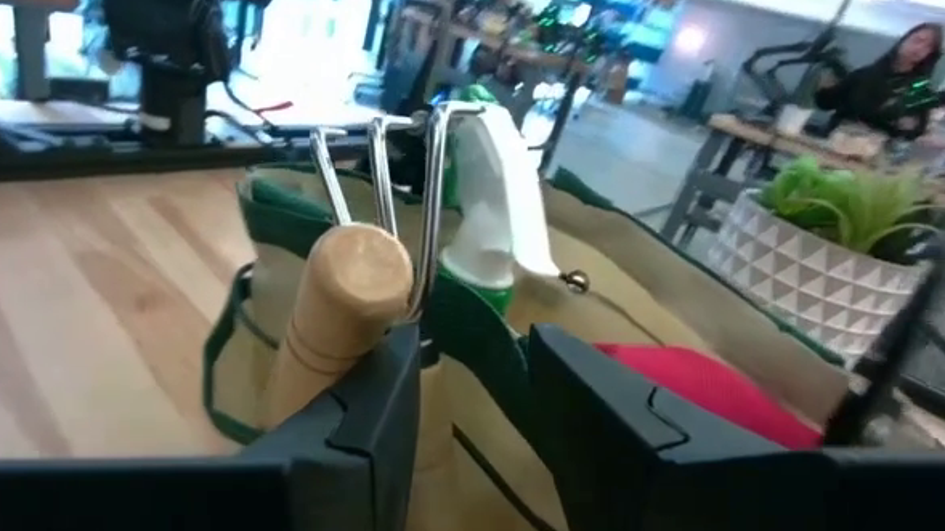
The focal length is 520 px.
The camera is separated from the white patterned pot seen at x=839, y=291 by 35.1 cm.
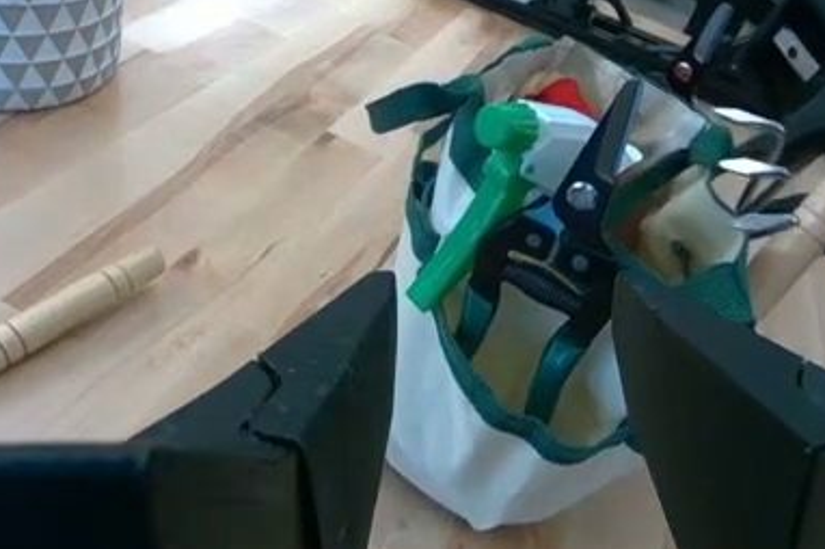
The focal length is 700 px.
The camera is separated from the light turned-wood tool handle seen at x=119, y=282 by 31.2 cm.
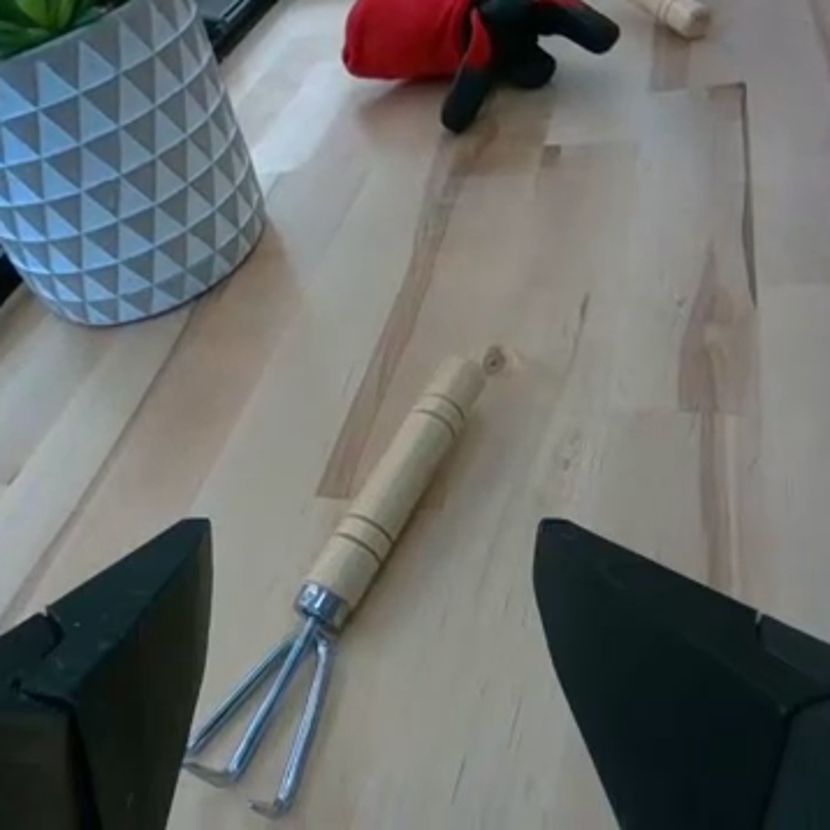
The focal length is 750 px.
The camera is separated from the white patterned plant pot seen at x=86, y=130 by 29.6 cm.
